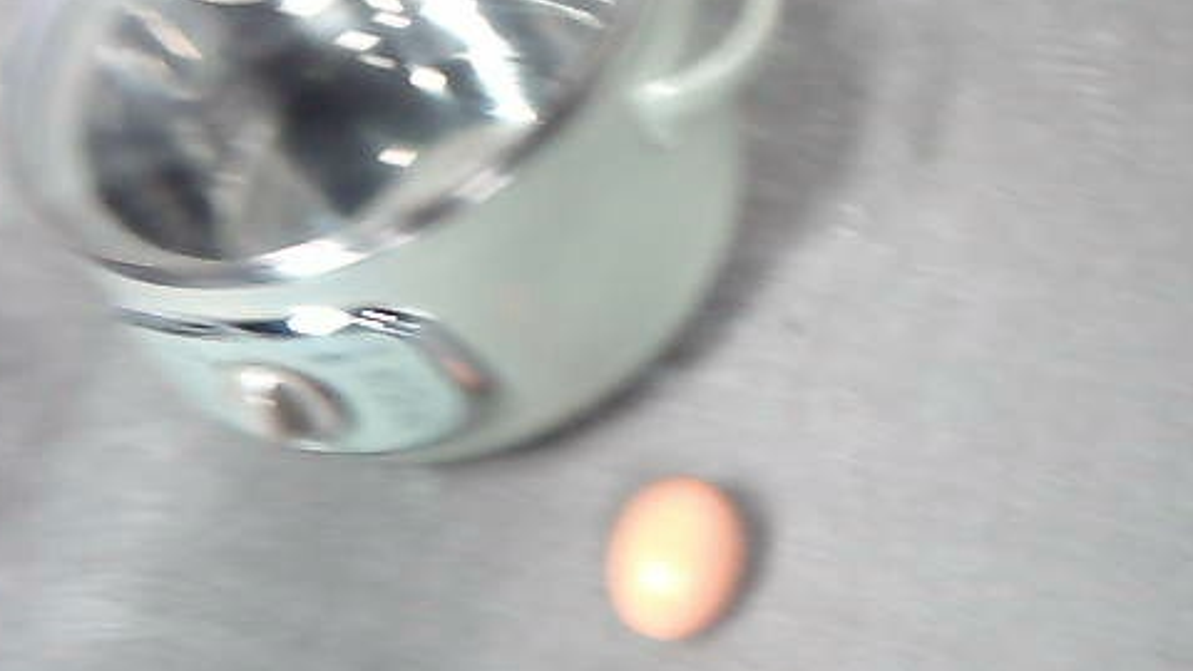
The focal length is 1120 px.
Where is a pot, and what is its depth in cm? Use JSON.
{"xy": [458, 279], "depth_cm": 34.5}
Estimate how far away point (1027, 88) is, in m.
0.480
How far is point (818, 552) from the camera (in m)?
0.408
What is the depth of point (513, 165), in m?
0.330
